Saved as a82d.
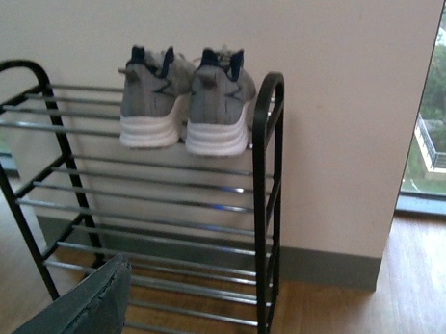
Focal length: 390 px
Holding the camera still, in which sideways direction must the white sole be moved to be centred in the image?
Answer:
right
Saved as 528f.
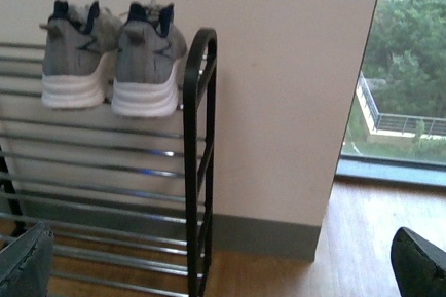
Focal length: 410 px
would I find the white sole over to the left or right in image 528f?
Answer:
left
